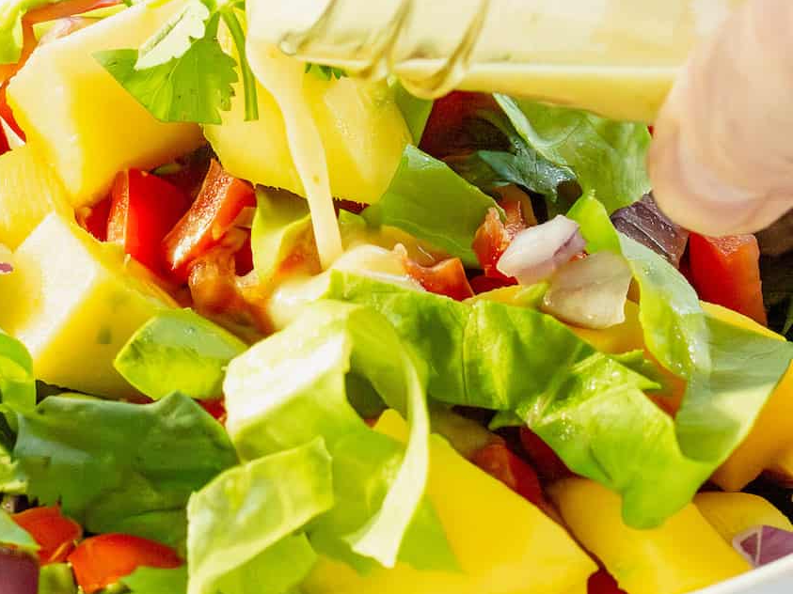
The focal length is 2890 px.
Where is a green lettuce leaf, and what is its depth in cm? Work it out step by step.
Position in the image: (323, 411)
Edges: (286, 329), (424, 566)
Size in the image = √((424 − 286)² + (566 − 329)²) = 274 px
Real size ≈ 3.4 cm
Depth = focal length × real size / size in the image = 2890 × 3.4 / 274 = 35.9 cm
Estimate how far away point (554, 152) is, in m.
0.41
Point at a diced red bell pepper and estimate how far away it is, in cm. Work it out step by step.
Position in the image: (206, 218)
Edges: (170, 272), (235, 177)
Size in the image = √((235 − 170)² + (272 − 177)²) = 115 px
Real size ≈ 1.6 cm
Depth = focal length × real size / size in the image = 2890 × 1.6 / 115 = 40.2 cm
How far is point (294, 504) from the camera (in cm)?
34.8
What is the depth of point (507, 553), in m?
0.35
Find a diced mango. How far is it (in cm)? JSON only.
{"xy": [483, 556], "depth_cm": 34.8}
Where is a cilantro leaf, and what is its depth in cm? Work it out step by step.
Position in the image: (179, 67)
Edges: (135, 98), (216, 40)
Size in the image = √((216 − 135)² + (98 − 40)²) = 100 px
Real size ≈ 1.4 cm
Depth = focal length × real size / size in the image = 2890 × 1.4 / 100 = 40.5 cm
